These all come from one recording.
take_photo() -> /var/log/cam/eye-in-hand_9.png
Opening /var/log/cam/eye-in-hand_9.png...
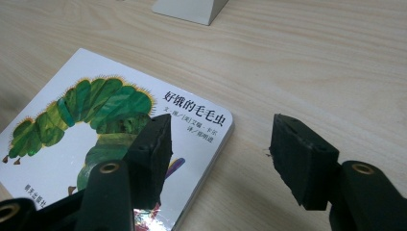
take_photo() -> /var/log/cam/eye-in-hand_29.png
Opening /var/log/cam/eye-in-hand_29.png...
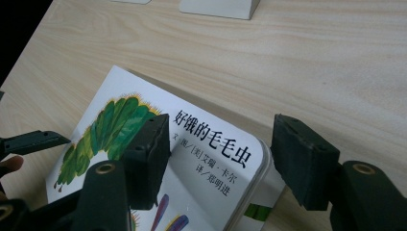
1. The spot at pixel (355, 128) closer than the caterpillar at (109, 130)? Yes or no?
Yes.
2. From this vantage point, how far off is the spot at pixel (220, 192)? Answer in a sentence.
The estimated depth of the spot at pixel (220, 192) from the camera is 3.9in.
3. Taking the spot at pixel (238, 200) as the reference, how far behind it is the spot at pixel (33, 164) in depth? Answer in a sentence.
Along the optical axis, the spot at pixel (33, 164) lies beyond the spot at pixel (238, 200) by 6.6in.
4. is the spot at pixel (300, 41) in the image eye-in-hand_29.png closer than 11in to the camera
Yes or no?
Yes.
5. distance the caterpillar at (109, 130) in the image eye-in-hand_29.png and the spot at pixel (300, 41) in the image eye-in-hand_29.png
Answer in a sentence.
The segment joining the caterpillar at (109, 130) in the image eye-in-hand_29.png and the spot at pixel (300, 41) in the image eye-in-hand_29.png has a length of 6.3in.
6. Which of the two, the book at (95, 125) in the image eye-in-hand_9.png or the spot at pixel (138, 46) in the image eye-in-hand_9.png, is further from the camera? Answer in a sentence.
Of the two, the book at (95, 125) in the image eye-in-hand_9.png and the spot at pixel (138, 46) in the image eye-in-hand_9.png, the farther is the spot at pixel (138, 46) in the image eye-in-hand_9.png.
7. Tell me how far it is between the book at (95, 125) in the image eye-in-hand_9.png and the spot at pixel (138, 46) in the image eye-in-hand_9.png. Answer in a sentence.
The vector from the book at (95, 125) in the image eye-in-hand_9.png to the spot at pixel (138, 46) in the image eye-in-hand_9.png has a length of 3.8in.
